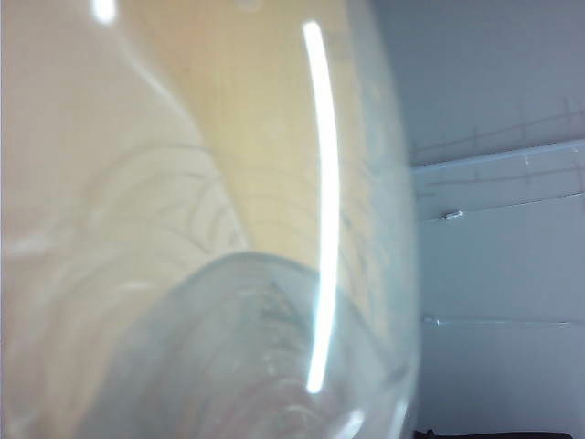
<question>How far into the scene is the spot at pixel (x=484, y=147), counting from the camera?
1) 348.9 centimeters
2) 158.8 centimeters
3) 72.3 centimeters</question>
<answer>2)</answer>
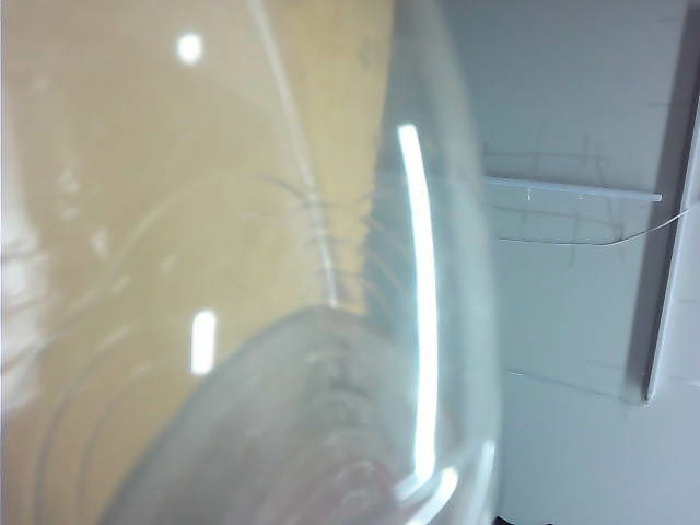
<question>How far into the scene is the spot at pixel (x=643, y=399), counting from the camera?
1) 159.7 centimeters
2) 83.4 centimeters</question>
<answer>1)</answer>
